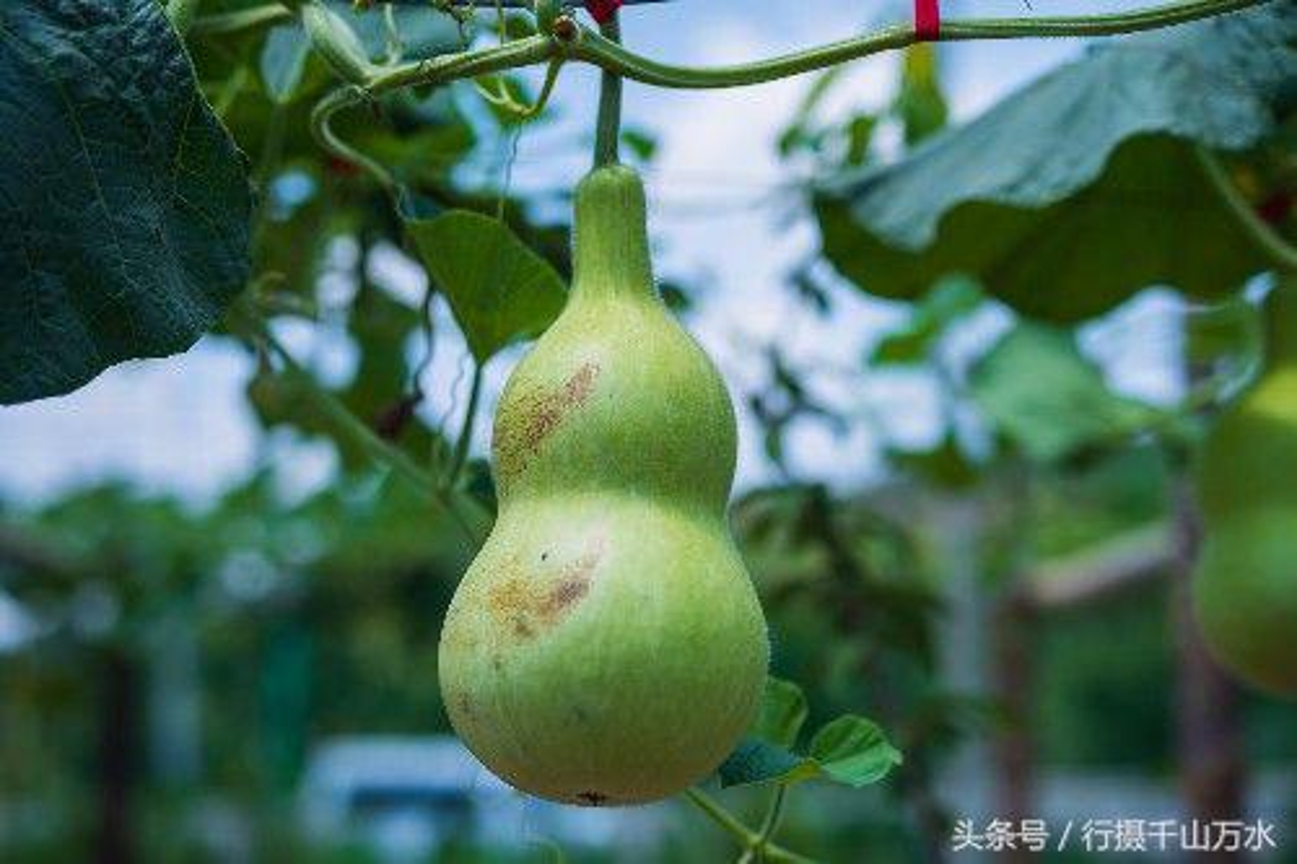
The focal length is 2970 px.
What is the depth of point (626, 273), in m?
1.224
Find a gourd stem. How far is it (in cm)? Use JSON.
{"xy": [610, 105], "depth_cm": 120.9}
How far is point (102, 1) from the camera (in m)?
1.203
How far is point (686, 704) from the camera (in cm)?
110.1
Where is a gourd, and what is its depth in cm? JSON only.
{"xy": [610, 546], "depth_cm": 112.7}
